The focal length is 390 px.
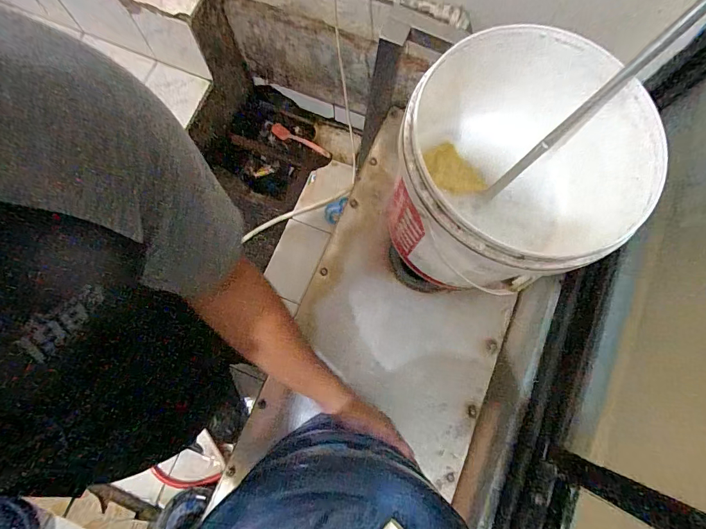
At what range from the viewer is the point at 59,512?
1.159 m

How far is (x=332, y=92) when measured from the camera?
1.357m

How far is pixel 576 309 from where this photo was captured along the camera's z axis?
0.659 meters

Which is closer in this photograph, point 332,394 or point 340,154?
point 332,394

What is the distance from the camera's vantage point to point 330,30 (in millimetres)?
1118

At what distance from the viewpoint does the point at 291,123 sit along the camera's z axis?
157.6 cm

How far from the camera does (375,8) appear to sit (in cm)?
100.7

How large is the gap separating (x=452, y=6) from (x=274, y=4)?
1.681ft

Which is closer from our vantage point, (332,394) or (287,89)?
(332,394)

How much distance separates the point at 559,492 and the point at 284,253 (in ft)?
3.727

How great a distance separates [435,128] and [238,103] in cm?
112.9

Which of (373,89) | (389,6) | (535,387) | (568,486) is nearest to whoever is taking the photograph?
(568,486)

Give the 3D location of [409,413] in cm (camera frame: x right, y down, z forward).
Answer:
(9.7, 25.7, 67.0)

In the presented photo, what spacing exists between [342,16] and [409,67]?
8.99 inches

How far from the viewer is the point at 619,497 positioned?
1.531 ft

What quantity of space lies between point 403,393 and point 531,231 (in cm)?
34.5

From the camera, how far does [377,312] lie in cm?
70.3

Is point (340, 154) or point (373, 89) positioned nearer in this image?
point (373, 89)

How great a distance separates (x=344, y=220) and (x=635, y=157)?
453 millimetres

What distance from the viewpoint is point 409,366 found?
687 millimetres

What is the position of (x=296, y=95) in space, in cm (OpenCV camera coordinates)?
(-21.2, -62.8, 144.1)

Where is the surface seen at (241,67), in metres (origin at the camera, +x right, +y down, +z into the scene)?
(-0.399, -0.707, 1.385)

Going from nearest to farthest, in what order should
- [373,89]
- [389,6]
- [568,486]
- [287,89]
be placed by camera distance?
[568,486]
[389,6]
[373,89]
[287,89]
